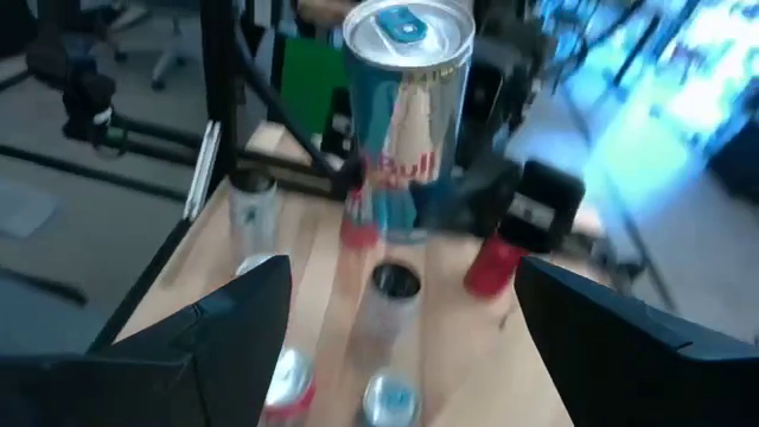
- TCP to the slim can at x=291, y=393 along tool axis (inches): 6
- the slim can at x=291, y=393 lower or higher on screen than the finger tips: lower
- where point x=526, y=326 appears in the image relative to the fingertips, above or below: below
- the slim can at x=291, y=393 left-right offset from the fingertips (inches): left 3
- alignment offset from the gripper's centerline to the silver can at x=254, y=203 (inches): left 6, down 4
